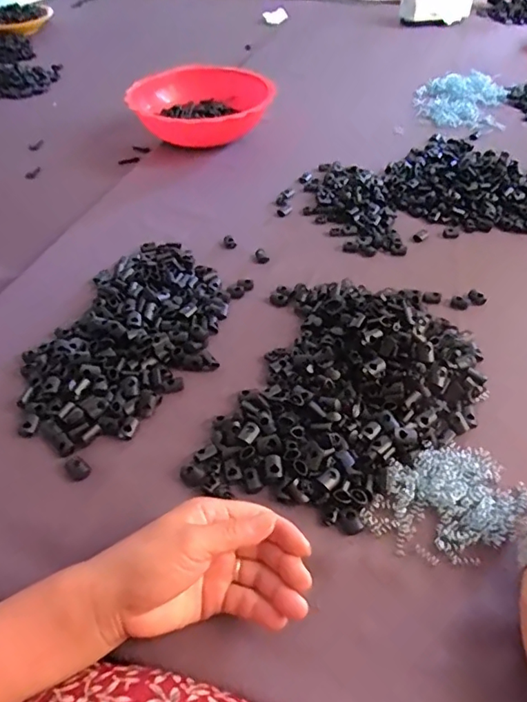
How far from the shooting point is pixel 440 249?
659mm

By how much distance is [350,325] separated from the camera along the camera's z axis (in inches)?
20.11

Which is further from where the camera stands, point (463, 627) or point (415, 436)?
point (415, 436)

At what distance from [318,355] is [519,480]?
0.205m

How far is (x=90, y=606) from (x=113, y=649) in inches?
1.94

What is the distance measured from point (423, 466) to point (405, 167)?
546 mm

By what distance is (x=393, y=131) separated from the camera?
914 millimetres

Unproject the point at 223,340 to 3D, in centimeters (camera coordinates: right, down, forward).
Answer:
(-4.3, -1.1, 53.3)

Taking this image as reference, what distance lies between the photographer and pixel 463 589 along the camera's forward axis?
0.358 m

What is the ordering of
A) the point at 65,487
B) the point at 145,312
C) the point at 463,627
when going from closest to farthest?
the point at 463,627 → the point at 65,487 → the point at 145,312

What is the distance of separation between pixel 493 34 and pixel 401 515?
1.467 metres

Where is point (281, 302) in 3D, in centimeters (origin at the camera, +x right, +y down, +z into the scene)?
(2.1, -5.7, 58.3)

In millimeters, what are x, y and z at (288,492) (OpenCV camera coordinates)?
(20, 115, 406)

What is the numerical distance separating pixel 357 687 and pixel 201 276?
1.425ft

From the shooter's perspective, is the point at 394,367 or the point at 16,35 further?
the point at 16,35

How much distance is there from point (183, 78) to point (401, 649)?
950mm

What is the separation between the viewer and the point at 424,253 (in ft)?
2.133

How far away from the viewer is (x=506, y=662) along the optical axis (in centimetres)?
32.5

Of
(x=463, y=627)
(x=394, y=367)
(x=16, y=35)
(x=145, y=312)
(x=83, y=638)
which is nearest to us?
(x=83, y=638)

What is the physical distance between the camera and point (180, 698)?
287 millimetres

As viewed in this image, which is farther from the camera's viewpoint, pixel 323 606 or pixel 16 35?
pixel 16 35

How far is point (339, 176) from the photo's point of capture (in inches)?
29.46

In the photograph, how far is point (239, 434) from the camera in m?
0.434
